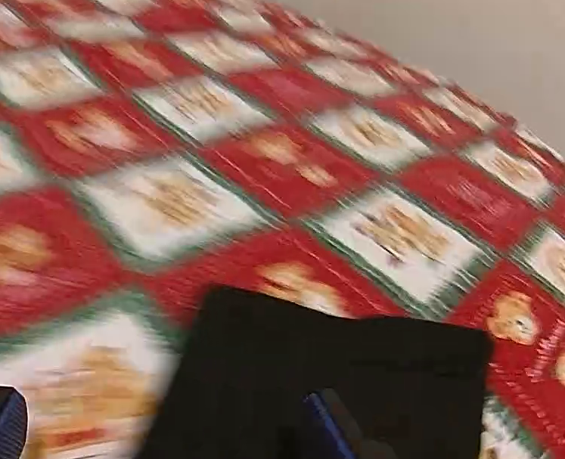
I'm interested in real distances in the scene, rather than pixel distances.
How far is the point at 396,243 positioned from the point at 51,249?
20.6cm

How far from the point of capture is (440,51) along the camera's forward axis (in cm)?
121.2

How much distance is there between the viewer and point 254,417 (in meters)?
0.17

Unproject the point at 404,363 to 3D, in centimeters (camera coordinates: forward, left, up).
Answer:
(20.6, -5.9, -6.0)

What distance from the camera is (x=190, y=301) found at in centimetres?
21.9

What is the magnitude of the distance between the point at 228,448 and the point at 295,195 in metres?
0.19

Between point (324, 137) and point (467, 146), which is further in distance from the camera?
point (467, 146)

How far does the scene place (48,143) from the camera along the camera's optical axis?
0.29 meters

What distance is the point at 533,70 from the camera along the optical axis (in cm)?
104.8

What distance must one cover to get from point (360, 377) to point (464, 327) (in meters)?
0.08

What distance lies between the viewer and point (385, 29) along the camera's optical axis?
1.30 m

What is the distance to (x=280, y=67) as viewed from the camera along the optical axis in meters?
0.48

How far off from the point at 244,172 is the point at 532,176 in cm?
31.2

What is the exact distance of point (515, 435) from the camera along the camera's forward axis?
18.8 cm

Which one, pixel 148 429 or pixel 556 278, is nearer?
pixel 148 429

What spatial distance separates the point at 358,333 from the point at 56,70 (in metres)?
0.34

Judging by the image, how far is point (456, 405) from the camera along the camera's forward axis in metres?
0.19

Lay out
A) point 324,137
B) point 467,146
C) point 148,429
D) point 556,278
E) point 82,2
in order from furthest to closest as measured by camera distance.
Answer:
point 82,2
point 467,146
point 324,137
point 556,278
point 148,429

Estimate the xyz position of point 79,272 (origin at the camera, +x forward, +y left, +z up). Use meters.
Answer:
(0.217, 0.101, -0.021)

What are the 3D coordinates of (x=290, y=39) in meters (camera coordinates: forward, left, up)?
(0.567, -0.020, 0.242)

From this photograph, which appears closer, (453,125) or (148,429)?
(148,429)

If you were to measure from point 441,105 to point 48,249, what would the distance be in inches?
18.06

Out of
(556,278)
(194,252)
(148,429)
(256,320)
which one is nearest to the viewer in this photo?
(148,429)
